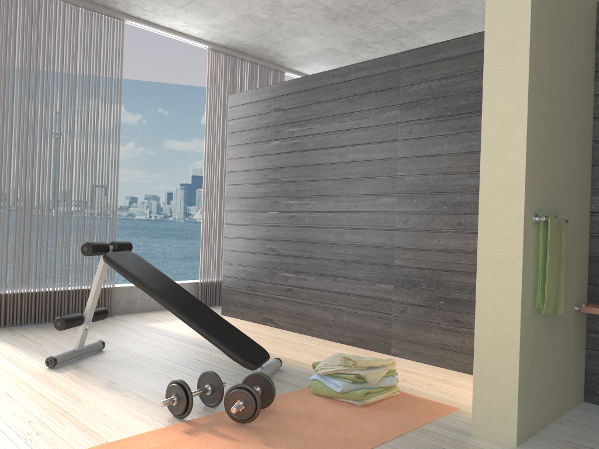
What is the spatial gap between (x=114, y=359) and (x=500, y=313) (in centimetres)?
234

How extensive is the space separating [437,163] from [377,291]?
1008 millimetres

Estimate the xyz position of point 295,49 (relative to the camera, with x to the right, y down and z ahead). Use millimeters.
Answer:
(-47, -1858, 5520)

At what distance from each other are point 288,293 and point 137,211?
30134 mm

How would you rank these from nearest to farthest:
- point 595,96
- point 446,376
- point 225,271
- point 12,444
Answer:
point 12,444 < point 595,96 < point 446,376 < point 225,271

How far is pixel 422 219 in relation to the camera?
11.5 ft

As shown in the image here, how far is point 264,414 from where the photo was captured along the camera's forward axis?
95.3 inches

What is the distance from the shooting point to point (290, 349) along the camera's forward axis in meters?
3.71

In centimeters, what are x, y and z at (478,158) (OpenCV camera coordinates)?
(111, -41, 323)

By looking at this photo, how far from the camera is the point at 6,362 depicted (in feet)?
10.3

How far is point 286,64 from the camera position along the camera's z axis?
6030 millimetres

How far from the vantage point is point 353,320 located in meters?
3.90

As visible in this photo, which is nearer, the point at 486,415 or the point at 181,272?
the point at 486,415

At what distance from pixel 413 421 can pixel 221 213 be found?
11.9 ft

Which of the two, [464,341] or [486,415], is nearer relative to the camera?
[486,415]

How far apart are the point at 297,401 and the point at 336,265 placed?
5.09ft

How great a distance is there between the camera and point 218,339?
2.88 metres

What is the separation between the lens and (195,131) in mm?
33647

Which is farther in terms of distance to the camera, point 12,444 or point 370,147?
point 370,147

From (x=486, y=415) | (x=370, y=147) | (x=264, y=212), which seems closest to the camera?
(x=486, y=415)

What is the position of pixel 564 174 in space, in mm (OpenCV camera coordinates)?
(1267, -239, 2484)

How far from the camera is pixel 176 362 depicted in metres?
3.27

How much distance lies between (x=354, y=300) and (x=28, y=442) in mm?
2388
